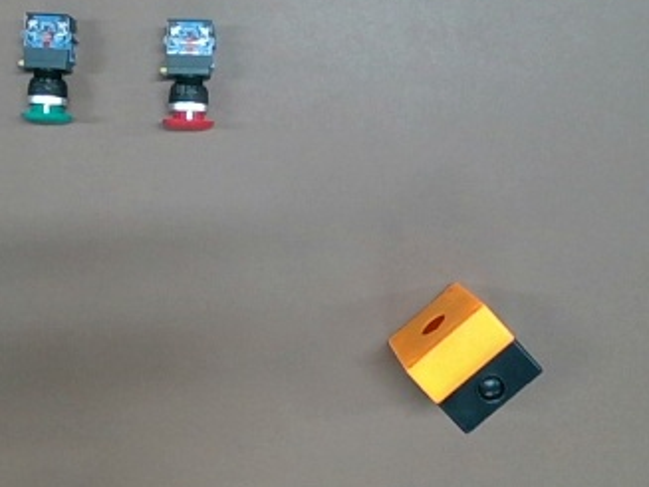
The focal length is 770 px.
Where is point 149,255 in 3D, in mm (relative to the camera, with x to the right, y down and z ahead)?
(-139, 9, 600)

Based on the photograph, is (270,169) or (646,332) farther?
(646,332)

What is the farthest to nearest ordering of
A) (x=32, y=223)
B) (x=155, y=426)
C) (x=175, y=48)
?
(x=155, y=426) → (x=32, y=223) → (x=175, y=48)

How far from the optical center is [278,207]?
60.4cm

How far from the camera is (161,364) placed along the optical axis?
0.617 metres

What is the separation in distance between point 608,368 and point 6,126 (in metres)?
0.516

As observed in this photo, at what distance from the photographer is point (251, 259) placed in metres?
0.609

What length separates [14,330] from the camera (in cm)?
59.8

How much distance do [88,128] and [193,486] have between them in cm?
30.8

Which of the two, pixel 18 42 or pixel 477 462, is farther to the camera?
pixel 477 462

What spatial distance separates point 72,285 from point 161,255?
7.7 centimetres

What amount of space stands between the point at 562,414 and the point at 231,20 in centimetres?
41.1

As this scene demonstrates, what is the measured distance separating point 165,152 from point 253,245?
100 millimetres

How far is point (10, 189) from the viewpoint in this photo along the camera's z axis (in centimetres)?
57.9

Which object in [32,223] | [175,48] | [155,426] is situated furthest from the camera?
[155,426]

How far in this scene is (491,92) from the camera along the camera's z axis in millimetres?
605

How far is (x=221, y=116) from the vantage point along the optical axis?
58.7 centimetres

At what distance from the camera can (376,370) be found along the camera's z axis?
63.6 centimetres

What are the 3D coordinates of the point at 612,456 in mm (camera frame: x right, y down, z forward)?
(232, 173, 669)

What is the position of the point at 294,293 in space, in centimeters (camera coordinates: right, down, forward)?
(-2.5, 3.9, 61.8)

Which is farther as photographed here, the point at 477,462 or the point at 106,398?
the point at 477,462

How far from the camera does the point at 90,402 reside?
0.615 m

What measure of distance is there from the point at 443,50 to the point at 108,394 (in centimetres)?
38.0
